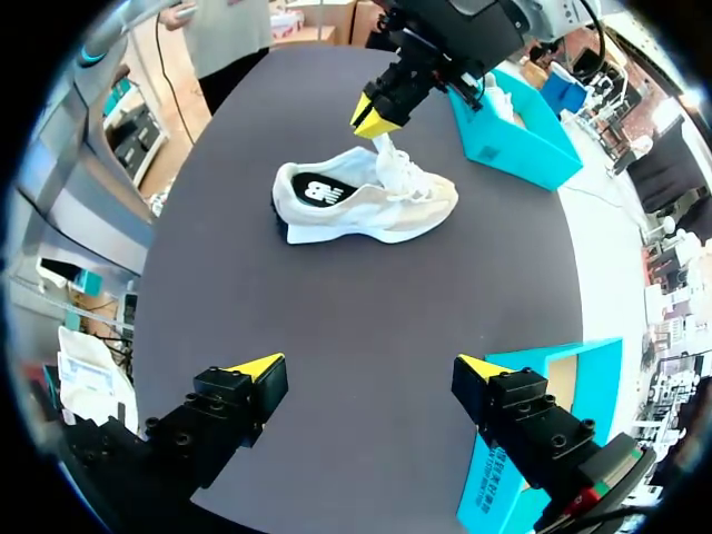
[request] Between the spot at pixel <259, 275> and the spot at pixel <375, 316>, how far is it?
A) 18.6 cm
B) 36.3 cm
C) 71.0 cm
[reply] A)
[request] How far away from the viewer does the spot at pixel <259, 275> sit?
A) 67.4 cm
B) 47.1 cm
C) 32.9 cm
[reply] C)
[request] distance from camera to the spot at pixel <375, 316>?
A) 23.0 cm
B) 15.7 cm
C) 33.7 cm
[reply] C)
